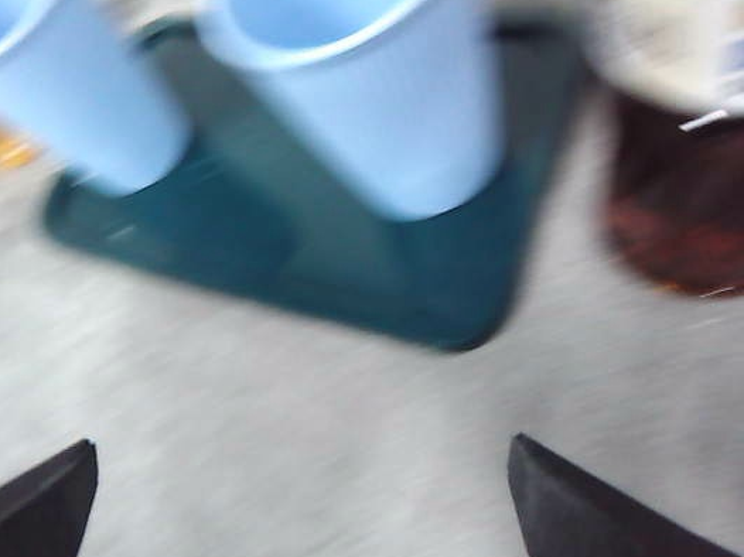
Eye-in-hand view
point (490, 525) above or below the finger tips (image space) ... below
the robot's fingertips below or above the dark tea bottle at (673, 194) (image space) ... below
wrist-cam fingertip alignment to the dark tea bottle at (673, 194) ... 101 millimeters right; 37 millimeters up
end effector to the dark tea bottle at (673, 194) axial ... 71 millimeters
